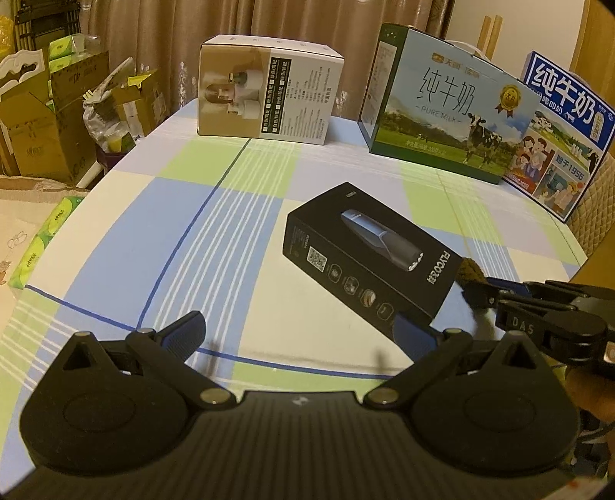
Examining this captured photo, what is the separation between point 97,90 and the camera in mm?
625

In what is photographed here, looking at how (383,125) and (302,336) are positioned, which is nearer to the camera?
(302,336)

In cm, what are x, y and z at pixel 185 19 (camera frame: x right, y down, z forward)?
(-52.2, -102.1, 92.5)

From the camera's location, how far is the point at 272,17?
941 millimetres

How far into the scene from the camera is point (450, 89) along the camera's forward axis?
1.056 ft

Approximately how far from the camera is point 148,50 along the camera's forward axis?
1003 millimetres

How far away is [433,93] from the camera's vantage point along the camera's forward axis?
329 millimetres

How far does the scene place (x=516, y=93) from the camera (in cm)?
30.6

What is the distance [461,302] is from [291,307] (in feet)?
0.517

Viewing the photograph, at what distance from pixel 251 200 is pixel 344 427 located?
9.93 inches

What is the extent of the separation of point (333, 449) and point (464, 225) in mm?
347

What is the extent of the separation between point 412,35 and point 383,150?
0.181 m

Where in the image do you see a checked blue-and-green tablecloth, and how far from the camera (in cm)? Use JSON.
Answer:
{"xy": [184, 239], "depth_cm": 23.2}

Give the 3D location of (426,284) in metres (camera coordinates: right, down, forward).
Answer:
(0.085, 0.027, 0.179)

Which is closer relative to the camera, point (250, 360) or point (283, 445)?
point (283, 445)

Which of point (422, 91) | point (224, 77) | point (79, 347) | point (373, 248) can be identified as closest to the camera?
point (79, 347)

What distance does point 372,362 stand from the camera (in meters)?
0.182

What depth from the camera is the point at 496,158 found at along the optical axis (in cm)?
39.6
